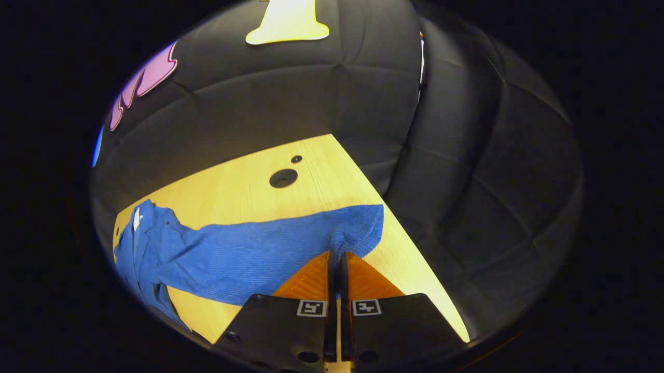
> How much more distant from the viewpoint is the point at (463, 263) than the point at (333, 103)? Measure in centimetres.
19.0
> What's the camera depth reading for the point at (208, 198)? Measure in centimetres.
26.8
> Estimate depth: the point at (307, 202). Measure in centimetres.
25.0
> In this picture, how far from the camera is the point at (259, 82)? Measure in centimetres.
24.8
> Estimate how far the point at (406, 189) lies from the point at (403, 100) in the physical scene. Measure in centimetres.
40.1
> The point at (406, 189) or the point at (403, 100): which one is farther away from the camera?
point at (406, 189)
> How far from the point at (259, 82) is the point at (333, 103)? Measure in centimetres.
18.5
